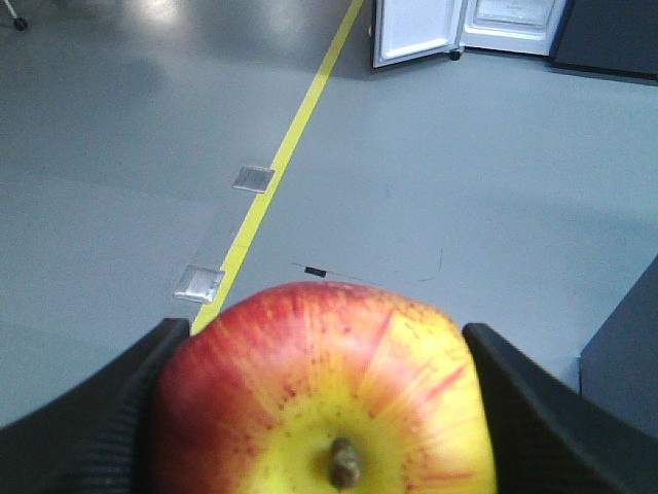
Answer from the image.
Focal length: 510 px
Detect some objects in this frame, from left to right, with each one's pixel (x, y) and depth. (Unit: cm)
1. black caster wheel: [20, 24]; 245.1 cm
2. metal floor plate: [197, 284]; 147.4 cm
3. metal floor plate: [252, 178]; 174.7 cm
4. white open refrigerator: [402, 30]; 196.1 cm
5. dark gray cabinet: [611, 35]; 192.2 cm
6. dark gray cabinet: [619, 365]; 103.7 cm

